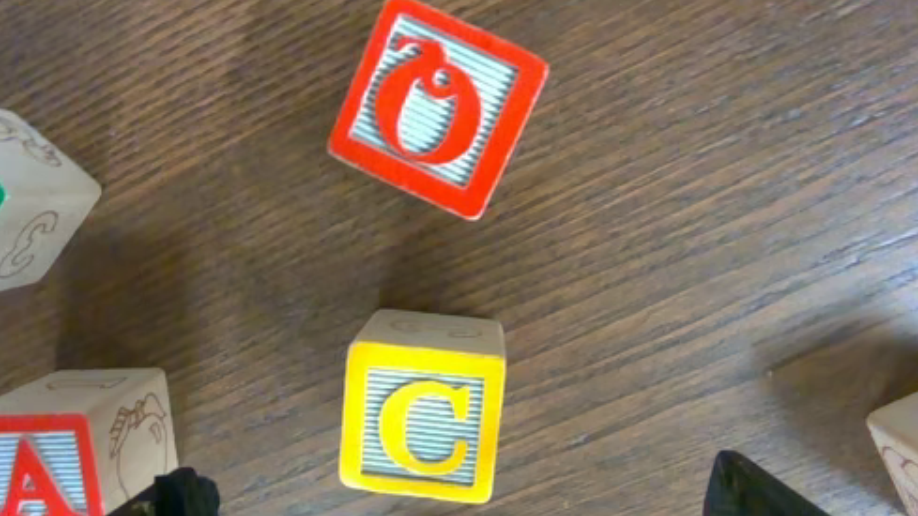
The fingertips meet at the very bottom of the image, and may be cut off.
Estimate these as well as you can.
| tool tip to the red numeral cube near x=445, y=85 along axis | 3.9 cm |
